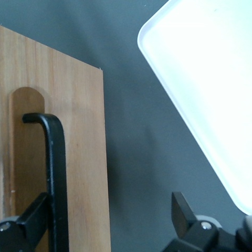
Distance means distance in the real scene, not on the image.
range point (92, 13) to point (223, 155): 41.7 centimetres
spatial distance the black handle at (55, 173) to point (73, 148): 9.0 centimetres
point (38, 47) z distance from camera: 20.0 centimetres
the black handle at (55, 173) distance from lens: 13.6 centimetres
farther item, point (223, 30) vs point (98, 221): point (223, 30)
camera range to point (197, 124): 35.1 centimetres
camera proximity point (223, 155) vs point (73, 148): point (73, 148)
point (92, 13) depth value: 47.1 centimetres
